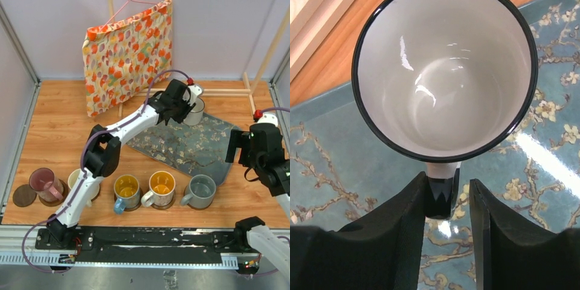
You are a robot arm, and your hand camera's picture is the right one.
- Please report the distance between the lens and the surface at x=290, y=75.
- about 9.1 inches
- How much distance separates the camera from the surface at x=404, y=205?
- about 3.7 inches
- Order the surface at x=318, y=223 and the surface at x=504, y=116 by distance to the camera: which is closest?
- the surface at x=504, y=116
- Tell me the distance from the viewpoint to the surface at x=549, y=83.
- about 8.1 inches
- So is the surface at x=382, y=166 further from the camera than 20 inches, would you say?
- no
